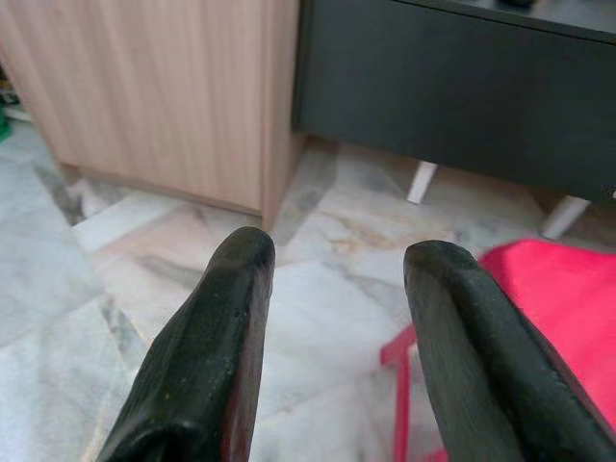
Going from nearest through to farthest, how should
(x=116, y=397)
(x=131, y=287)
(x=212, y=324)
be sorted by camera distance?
(x=212, y=324) → (x=116, y=397) → (x=131, y=287)

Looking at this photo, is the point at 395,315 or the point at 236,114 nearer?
the point at 236,114

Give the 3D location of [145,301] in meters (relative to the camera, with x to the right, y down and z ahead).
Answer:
(-0.362, 0.158, 0.855)

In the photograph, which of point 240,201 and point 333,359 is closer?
point 333,359

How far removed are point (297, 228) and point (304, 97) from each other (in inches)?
13.23

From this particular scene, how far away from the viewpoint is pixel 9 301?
820 mm

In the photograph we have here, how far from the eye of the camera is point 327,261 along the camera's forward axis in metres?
0.98

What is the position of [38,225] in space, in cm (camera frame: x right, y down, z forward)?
(-66.6, -1.0, 94.7)

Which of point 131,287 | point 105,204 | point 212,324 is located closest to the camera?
point 212,324

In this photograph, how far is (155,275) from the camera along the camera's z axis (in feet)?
2.94

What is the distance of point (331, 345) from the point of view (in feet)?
2.75

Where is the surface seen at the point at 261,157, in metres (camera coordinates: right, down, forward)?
(-0.105, -0.155, 0.833)

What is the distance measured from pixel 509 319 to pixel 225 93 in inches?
29.58

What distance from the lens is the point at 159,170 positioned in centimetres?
93.0

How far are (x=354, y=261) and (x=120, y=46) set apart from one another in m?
0.68

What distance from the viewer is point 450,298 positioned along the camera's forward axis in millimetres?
75

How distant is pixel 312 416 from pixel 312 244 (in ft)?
1.36

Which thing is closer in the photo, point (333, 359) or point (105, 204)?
point (333, 359)

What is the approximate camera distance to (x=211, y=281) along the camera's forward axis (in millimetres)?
72

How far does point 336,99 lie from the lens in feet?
2.88

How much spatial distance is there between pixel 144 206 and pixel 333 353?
0.62 m

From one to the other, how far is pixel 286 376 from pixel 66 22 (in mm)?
779

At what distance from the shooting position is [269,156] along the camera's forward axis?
2.727 ft
